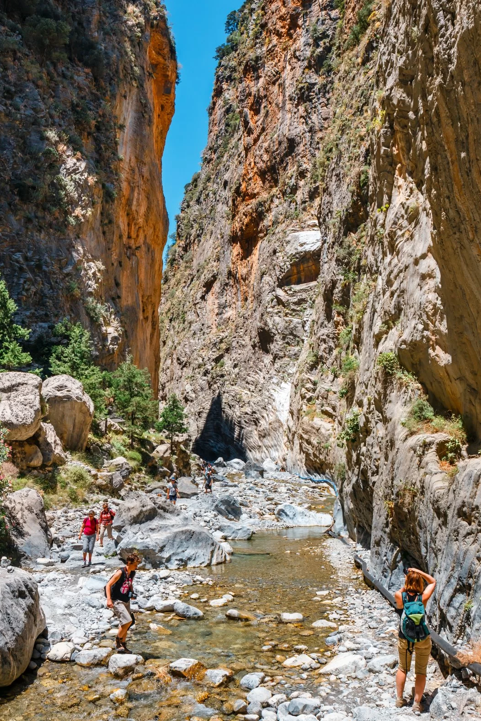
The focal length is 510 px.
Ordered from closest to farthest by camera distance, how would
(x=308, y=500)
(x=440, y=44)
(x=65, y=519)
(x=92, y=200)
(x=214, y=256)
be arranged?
(x=440, y=44)
(x=65, y=519)
(x=308, y=500)
(x=92, y=200)
(x=214, y=256)

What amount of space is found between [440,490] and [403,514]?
1747mm

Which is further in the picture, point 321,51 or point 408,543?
point 321,51

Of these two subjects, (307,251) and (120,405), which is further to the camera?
(307,251)

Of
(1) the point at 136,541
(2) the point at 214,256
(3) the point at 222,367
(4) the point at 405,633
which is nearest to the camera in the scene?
(4) the point at 405,633

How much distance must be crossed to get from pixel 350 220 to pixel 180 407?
53.1 feet

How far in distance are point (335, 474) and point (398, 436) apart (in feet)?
21.2

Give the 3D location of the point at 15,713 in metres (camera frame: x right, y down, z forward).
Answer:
(-2.22, 3.49, 4.98)

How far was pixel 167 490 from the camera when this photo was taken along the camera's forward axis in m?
18.8

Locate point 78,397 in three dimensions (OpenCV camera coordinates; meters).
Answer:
(-5.58, 1.27, 17.65)

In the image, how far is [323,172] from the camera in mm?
34259

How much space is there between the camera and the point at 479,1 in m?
4.90

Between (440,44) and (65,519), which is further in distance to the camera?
(65,519)

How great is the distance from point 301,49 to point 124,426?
1375 inches

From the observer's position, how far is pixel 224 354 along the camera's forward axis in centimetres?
4710

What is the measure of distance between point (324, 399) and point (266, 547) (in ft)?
41.8

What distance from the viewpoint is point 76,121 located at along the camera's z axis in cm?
2728

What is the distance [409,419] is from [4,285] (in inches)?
643

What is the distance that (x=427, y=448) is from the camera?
24.7 feet

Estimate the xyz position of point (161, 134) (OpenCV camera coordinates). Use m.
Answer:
(-6.74, -19.30, 44.45)

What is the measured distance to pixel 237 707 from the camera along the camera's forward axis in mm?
5053

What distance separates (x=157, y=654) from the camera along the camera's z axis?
6419 millimetres

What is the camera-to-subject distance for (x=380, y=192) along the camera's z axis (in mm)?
12251
